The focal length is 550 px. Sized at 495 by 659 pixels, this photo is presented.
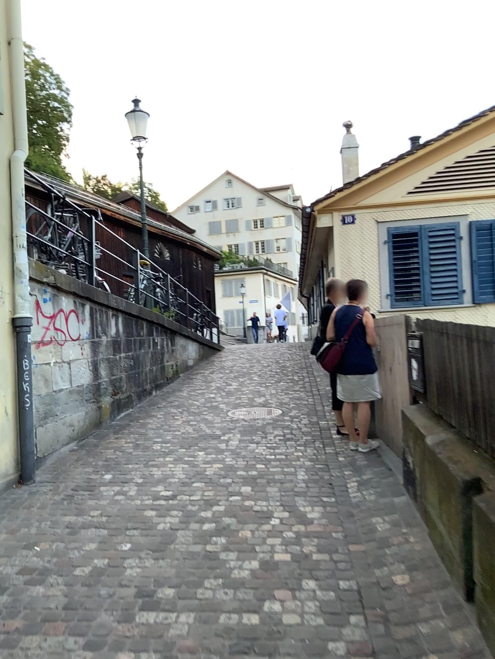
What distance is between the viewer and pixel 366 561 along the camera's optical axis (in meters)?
2.94

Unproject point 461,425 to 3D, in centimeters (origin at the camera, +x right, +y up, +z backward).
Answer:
(113, -54, -288)

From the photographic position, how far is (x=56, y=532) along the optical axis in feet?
11.3

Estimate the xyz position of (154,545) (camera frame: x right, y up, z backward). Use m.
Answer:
(-0.54, -1.32, -3.23)

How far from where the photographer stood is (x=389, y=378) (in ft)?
14.8

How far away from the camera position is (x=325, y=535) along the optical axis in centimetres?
330

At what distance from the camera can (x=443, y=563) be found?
109 inches

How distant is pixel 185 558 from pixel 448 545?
4.60ft

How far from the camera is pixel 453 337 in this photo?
2.88 m

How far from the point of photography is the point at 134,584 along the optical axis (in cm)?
280

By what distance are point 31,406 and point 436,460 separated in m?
3.36

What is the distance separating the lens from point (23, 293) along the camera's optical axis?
14.9ft

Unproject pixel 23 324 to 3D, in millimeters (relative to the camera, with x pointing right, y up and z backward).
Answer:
(-1852, -17, -4543)

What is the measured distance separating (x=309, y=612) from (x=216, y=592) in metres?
0.48

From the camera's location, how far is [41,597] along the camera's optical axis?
269 cm
